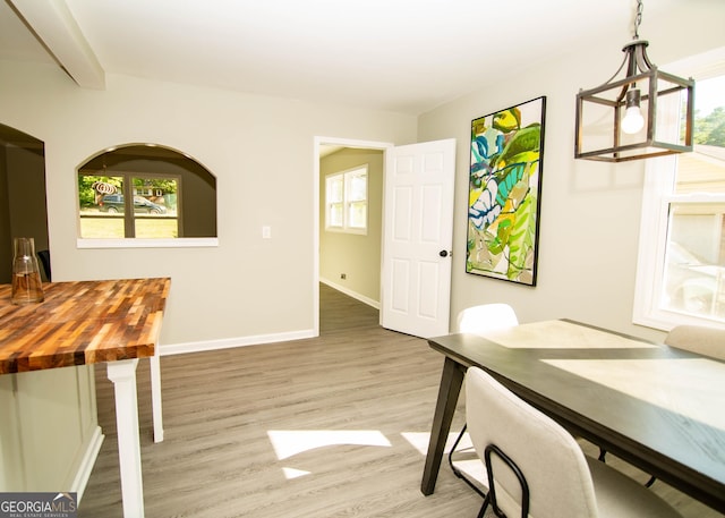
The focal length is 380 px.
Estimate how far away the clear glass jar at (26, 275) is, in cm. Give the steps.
Edges: (27, 237), (27, 304)
Physical span ~ 27.6 cm
Span in the image = 304 - 237 = 67 px
Distance = focal length * physical span / span in the image = 380 * 27.6 / 67 = 156.5 cm
